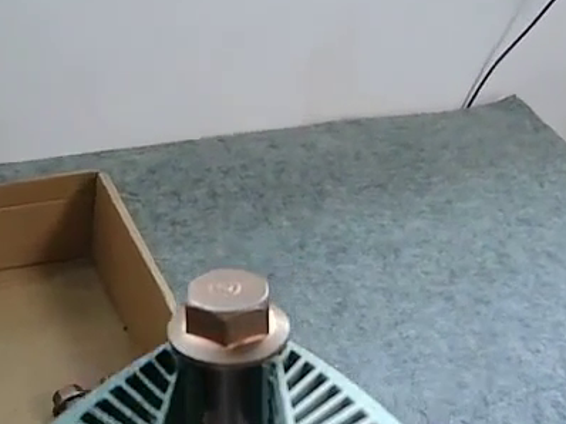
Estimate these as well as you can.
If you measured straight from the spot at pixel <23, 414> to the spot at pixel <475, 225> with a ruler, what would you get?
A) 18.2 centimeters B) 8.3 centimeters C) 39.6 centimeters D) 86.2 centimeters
C)
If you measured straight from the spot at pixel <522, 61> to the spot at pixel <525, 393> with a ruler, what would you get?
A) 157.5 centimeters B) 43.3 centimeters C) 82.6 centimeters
B)
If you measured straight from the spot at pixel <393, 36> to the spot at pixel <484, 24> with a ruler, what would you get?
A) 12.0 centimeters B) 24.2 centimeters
A)
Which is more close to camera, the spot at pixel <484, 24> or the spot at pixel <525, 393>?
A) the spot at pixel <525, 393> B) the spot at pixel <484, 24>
A)
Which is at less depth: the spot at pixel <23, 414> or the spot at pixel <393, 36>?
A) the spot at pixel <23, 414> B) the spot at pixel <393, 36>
A)
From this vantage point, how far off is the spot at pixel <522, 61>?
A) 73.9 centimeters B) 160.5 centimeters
A)
